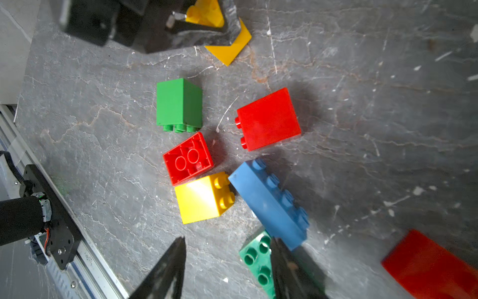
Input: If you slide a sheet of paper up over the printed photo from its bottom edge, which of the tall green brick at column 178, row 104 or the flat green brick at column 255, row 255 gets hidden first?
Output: The flat green brick.
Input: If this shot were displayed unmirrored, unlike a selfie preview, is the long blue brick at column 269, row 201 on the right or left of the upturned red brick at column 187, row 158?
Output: Right.
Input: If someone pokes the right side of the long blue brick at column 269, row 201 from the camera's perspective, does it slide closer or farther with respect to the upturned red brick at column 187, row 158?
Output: Closer.
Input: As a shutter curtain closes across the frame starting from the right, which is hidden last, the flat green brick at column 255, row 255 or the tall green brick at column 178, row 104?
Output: The tall green brick.
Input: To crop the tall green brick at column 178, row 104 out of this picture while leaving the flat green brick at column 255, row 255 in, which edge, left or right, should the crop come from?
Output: Left.
